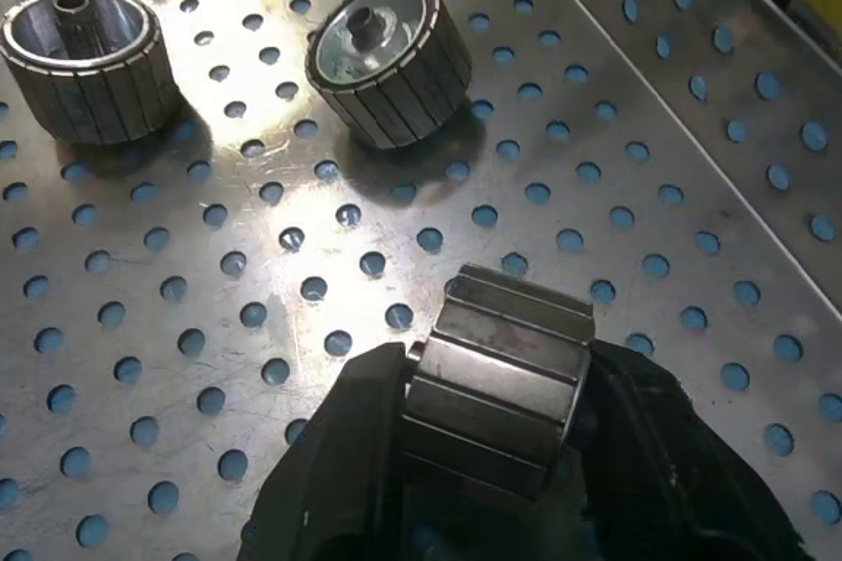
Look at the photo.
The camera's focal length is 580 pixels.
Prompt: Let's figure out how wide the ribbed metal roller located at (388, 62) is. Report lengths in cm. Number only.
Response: 3.3

